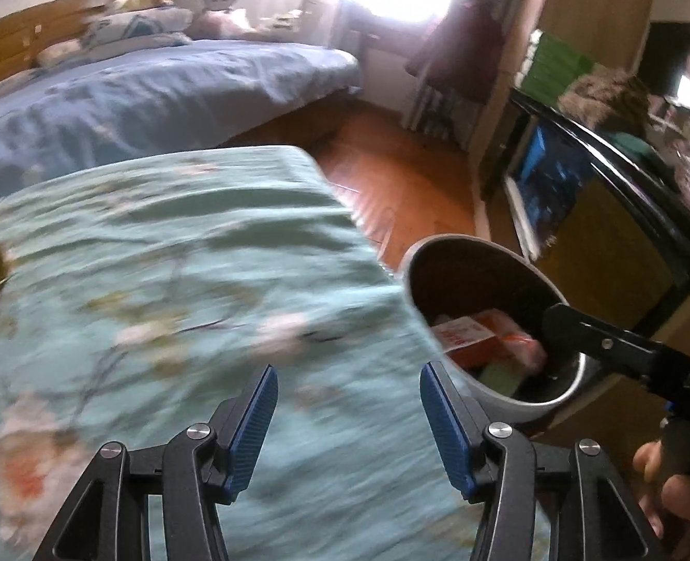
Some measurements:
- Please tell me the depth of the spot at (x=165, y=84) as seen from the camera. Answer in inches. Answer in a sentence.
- The spot at (x=165, y=84) appears at a camera distance of 19 in.
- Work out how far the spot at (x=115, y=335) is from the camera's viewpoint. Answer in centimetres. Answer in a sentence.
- Along the camera's viewing axis, the spot at (x=115, y=335) is 16 cm out.
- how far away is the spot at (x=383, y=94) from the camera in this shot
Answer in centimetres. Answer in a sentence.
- The spot at (x=383, y=94) has a depth from the camera of 219 cm.
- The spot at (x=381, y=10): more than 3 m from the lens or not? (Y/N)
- N.
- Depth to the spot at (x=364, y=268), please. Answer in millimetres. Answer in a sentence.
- The distance from the camera to the spot at (x=364, y=268) is 240 mm.
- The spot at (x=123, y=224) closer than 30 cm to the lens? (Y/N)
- Y.
